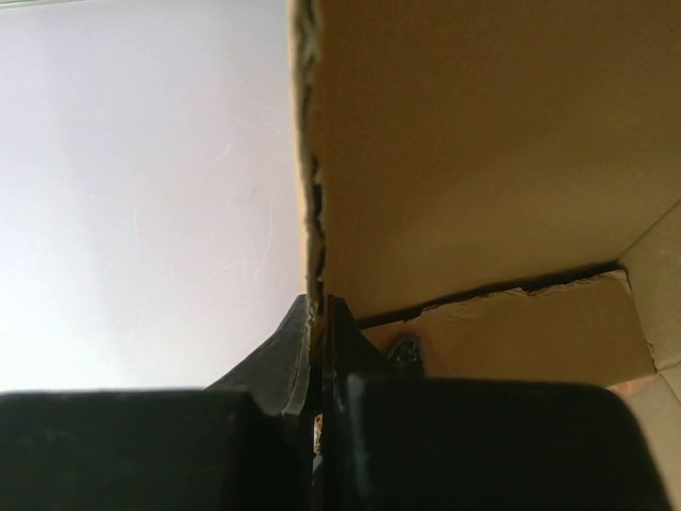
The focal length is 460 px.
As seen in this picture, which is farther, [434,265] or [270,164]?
[270,164]

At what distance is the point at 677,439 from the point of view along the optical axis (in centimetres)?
23.0

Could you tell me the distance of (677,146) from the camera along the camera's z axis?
0.612 ft

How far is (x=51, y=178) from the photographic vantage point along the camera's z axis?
0.548 m

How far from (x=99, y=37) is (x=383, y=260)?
1.767ft

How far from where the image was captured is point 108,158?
557 mm

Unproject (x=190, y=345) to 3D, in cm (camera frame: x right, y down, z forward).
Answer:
(-19.9, 12.0, 59.9)

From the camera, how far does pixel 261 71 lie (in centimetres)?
57.9

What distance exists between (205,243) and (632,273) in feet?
1.567

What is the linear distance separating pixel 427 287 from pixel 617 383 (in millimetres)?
119

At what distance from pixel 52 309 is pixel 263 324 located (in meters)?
0.269

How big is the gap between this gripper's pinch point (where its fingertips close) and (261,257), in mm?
465

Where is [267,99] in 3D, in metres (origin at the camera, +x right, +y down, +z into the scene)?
(-0.095, -0.201, 0.584)

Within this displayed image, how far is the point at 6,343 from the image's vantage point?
21.95 inches

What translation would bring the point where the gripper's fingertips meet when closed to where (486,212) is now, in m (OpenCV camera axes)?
(0.073, -0.035, 0.041)

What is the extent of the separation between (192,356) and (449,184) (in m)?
0.516

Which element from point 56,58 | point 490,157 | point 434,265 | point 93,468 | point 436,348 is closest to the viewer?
point 93,468

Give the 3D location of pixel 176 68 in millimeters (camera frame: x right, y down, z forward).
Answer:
(-207, -234, 560)

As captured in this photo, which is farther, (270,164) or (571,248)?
(270,164)

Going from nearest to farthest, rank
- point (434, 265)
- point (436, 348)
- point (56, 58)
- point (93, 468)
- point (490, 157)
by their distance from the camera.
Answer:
point (93, 468) < point (490, 157) < point (434, 265) < point (436, 348) < point (56, 58)

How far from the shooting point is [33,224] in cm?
54.9

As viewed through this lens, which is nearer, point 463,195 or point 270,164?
point 463,195

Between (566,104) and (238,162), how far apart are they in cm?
48.1

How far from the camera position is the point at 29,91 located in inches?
20.97

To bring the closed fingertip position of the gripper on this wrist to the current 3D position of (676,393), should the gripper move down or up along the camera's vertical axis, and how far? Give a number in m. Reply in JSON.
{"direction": "down", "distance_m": 0.050}

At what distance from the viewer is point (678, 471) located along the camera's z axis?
0.229 m

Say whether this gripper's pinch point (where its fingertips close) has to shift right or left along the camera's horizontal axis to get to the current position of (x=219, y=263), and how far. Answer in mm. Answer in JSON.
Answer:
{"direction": "left", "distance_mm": 147}
